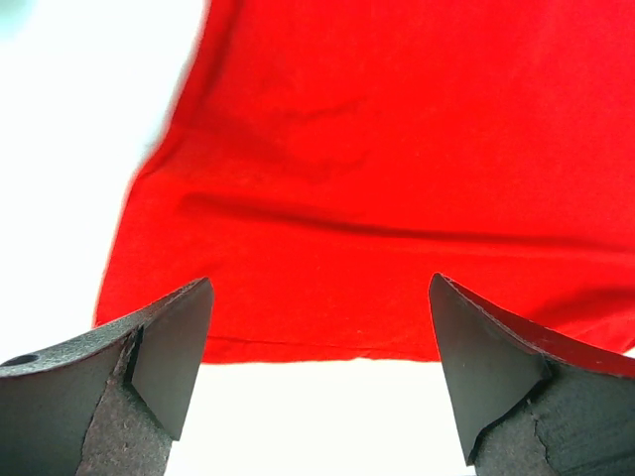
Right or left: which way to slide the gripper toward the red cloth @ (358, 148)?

right

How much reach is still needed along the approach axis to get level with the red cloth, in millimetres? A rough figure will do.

122 millimeters

